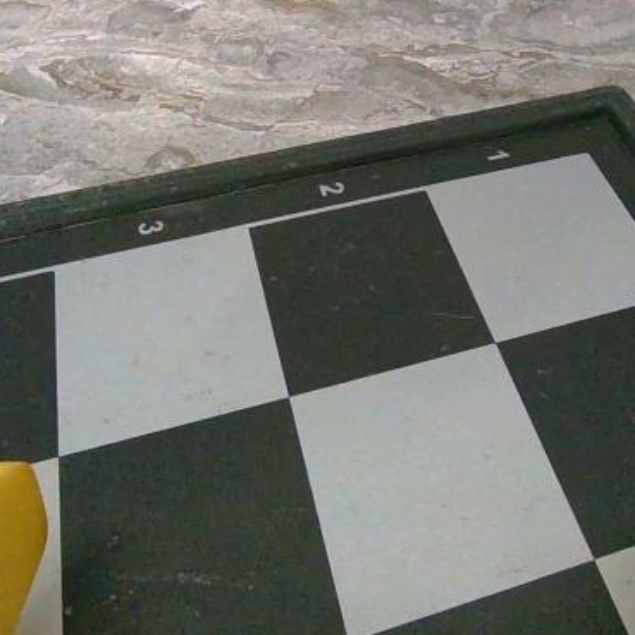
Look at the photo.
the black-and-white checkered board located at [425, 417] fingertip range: 26 millimetres
